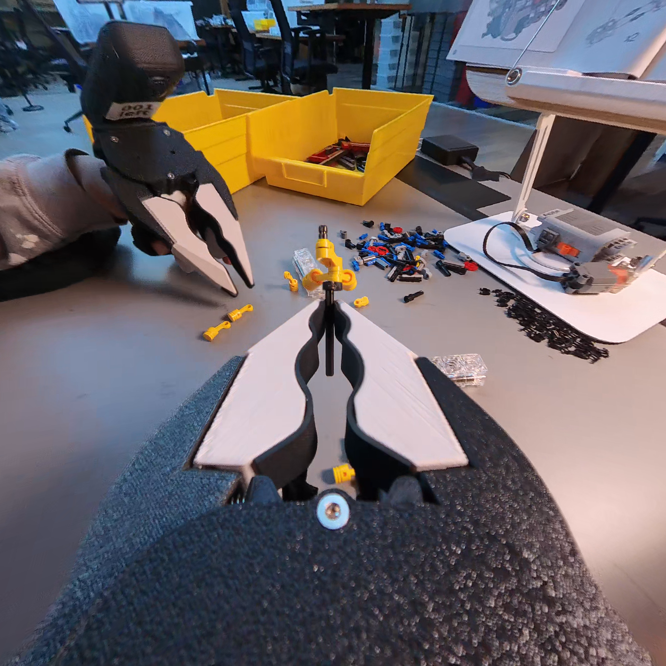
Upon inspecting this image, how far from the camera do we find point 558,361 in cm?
23.9

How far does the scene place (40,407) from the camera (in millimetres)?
213

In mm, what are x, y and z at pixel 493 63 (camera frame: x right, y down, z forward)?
(152, -254, 264)

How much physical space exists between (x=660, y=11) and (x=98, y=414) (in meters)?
0.479

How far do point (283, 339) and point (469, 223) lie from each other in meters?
0.392

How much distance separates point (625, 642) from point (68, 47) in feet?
12.287

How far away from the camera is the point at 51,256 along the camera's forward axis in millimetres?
317

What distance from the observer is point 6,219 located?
26.6 cm

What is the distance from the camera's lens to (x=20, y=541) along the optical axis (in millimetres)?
158

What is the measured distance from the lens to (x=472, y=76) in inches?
11.26

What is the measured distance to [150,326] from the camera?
0.885 ft

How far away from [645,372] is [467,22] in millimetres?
367

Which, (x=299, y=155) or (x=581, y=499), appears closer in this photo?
(x=581, y=499)

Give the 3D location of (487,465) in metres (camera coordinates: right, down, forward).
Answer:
(0.035, 0.030, 0.064)

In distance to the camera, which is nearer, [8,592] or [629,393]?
[8,592]

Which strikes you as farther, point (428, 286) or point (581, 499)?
point (428, 286)

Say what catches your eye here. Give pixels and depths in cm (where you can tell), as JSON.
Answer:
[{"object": "yellow crank assembly", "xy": [332, 267], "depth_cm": 14.0}, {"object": "pistons", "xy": [239, 312], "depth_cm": 27.2}, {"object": "black axle", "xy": [329, 339]}]

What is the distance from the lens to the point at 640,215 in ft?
5.799
